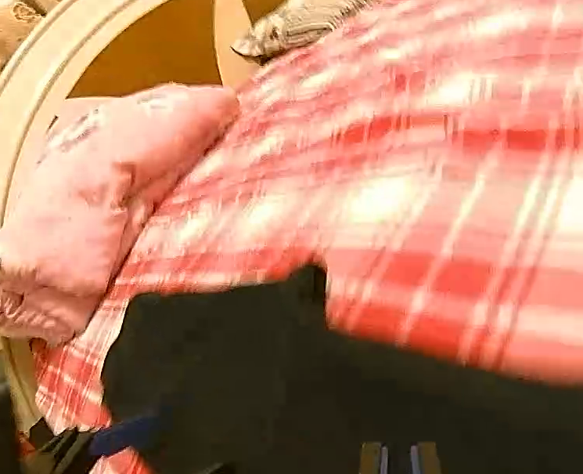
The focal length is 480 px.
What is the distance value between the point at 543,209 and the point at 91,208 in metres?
0.664

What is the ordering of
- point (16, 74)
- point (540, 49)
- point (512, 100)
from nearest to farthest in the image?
point (512, 100)
point (540, 49)
point (16, 74)

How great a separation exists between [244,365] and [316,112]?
443mm

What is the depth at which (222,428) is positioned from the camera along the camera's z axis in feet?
0.890

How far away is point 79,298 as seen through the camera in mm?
699

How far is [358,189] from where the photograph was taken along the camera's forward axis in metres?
0.398

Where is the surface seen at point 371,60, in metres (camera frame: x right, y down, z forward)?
(0.108, -0.268, 0.686)

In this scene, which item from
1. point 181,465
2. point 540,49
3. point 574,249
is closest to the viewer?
point 574,249

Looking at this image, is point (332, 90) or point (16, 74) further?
point (16, 74)

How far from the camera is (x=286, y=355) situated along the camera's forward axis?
0.262 meters

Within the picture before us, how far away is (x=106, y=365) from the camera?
460mm

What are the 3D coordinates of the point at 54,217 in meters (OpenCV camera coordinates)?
(-0.377, -0.046, 0.699)

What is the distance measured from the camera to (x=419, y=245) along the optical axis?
0.291 metres

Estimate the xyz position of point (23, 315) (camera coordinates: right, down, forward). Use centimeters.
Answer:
(-46.2, 10.6, 72.3)

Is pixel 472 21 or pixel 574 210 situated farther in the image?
pixel 472 21

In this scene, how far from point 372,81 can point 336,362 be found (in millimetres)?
468

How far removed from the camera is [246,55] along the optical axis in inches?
54.21

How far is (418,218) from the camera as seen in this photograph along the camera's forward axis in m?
0.313

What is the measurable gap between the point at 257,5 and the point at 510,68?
47.06 inches

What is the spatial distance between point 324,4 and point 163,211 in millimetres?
790

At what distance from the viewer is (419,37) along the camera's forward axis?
2.112ft

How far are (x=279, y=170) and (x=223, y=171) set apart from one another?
7.36 inches

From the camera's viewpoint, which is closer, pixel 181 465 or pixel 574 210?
pixel 574 210
